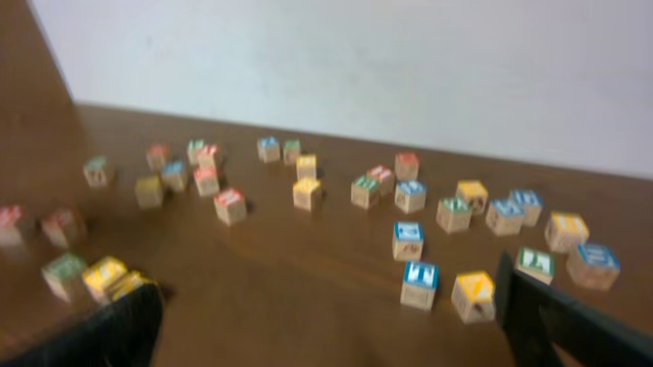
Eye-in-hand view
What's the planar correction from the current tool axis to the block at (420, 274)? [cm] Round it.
9 cm right; 14 cm down
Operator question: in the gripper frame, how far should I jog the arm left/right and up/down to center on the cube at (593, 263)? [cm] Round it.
26 cm right; 14 cm down
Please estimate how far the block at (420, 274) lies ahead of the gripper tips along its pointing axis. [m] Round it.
roughly 0.18 m
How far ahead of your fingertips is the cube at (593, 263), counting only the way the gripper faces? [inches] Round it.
roughly 7 in
